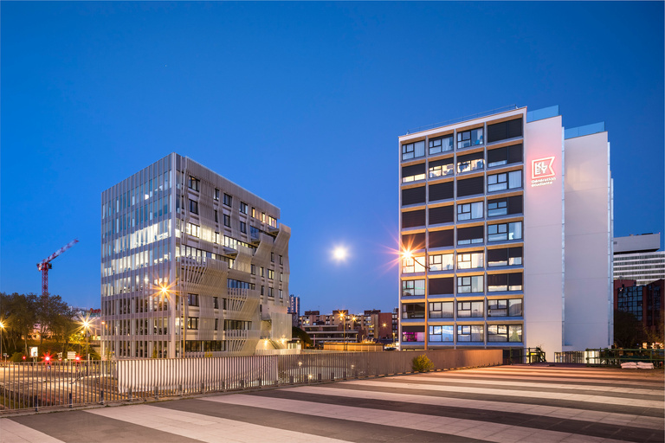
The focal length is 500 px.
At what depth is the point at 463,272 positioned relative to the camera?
6350 cm

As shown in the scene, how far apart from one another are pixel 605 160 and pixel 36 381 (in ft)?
207

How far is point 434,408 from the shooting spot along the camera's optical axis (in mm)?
16469

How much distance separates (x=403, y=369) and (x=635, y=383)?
41.4ft

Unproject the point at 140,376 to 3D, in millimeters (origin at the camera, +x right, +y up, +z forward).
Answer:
(-7138, -5785, 18609)

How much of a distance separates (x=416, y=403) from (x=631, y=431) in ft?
22.6

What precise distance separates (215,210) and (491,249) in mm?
39298

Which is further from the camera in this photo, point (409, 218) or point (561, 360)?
point (409, 218)

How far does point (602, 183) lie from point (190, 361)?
57.0 meters

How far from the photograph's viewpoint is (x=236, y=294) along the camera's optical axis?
246 feet

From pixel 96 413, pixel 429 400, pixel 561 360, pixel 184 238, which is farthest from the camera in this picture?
pixel 184 238

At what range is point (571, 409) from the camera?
54.2 feet

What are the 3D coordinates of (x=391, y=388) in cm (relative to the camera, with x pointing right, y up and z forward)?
(276, -775, 2323)

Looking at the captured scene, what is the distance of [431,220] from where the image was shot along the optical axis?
67188 mm

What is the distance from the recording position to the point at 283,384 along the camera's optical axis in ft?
78.3

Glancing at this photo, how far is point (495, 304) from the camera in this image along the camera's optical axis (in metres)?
61.6

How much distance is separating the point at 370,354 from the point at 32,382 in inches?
690

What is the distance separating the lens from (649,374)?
32656mm

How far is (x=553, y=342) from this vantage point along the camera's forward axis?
57.4 meters

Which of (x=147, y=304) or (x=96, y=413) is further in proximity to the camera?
(x=147, y=304)

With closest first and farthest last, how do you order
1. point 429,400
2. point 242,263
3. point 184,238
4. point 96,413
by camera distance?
point 96,413, point 429,400, point 184,238, point 242,263

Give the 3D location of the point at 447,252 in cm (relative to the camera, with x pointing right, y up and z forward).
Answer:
(1499, -402, 6531)

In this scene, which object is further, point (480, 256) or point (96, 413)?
point (480, 256)
